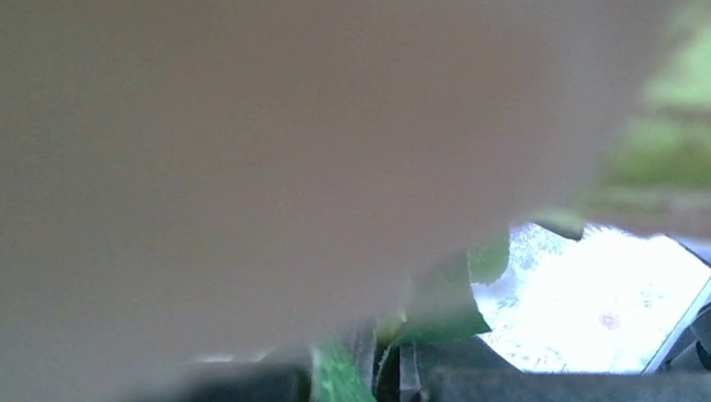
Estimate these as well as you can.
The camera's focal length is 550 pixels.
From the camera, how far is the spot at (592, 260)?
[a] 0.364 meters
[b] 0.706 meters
b

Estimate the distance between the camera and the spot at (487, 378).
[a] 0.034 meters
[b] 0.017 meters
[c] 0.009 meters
a

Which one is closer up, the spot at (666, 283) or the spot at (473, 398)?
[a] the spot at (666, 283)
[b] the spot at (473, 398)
b

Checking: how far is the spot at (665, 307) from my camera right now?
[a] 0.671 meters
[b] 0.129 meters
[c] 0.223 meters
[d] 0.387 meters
a

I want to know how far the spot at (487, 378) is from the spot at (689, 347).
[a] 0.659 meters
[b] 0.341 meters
a

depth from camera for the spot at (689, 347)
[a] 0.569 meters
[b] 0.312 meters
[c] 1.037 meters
a

